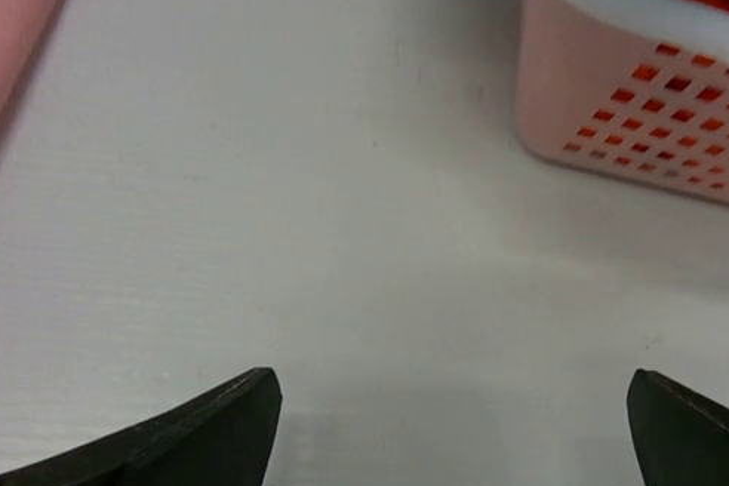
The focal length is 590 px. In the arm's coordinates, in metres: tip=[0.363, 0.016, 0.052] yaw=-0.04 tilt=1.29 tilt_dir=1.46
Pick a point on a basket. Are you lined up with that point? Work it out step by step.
Basket: at (652, 88)
Going straight down, the gripper lands at: (419, 422)
Gap right in the picture ~ 0.056 m
Gap up in the picture ~ 0.088 m
Picture right, in the arm's axes = (cos(yaw), sin(yaw)) = (cos(-0.04), sin(-0.04)) = (0.999, -0.040)
Picture up, in the arm's axes = (-sin(yaw), cos(yaw)) = (0.040, 0.999)
Move = gap right * picture right + gap up * picture up = 0.056 * (0.999, -0.040) + 0.088 * (0.040, 0.999) = (0.059, 0.086) m
New position = tip + move = (0.363, 0.016) + (0.059, 0.086) = (0.422, 0.102) m
Length of the move = sqrt(0.059**2 + 0.086**2) = 0.104 m
Lined up (within 0.02 m)? 0.104 >= 0.02, so no
